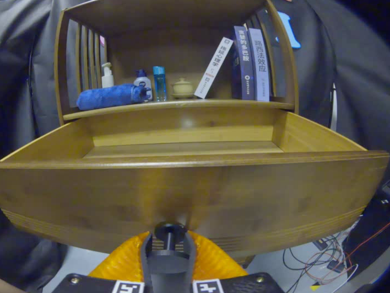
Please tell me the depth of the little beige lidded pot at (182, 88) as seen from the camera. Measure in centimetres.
57.4 centimetres
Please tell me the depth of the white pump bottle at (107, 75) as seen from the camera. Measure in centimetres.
53.4 centimetres
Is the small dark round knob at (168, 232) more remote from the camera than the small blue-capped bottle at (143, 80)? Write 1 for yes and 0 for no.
0
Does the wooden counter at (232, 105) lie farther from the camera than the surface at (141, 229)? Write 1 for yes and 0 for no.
1
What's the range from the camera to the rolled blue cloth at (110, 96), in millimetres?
381 millimetres
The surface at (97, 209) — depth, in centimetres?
12.2 centimetres
